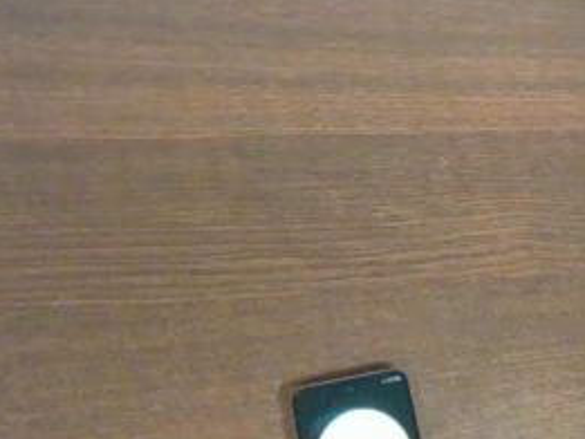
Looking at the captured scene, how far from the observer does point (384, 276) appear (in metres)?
0.462

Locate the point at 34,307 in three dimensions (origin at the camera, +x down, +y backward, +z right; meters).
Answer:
(0.050, -0.436, -0.139)

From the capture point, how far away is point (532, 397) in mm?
442

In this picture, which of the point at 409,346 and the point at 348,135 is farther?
the point at 348,135

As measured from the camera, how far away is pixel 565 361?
0.453m

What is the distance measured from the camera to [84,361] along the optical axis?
428mm

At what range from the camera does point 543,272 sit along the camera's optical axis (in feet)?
1.556

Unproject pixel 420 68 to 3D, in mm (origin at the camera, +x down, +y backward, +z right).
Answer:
(-107, -519, 91)

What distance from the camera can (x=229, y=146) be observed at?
0.482 meters

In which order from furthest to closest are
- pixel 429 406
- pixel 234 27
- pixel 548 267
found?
pixel 234 27
pixel 548 267
pixel 429 406

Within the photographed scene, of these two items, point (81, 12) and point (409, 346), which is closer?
point (409, 346)

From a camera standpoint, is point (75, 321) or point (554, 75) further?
point (554, 75)

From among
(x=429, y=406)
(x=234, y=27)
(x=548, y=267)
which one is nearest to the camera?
(x=429, y=406)

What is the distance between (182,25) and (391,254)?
20.2 cm

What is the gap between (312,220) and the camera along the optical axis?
47.0cm

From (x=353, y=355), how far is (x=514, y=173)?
17.5 cm

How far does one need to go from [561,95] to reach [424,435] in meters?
0.274

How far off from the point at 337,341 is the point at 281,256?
0.063 m

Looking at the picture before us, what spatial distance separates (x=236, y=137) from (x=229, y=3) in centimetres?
9.9

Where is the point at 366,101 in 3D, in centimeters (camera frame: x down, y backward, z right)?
(-8.0, -50.4, 5.2)

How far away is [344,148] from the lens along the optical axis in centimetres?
49.0

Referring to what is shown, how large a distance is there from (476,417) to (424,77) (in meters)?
0.240

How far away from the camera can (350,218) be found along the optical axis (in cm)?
47.3
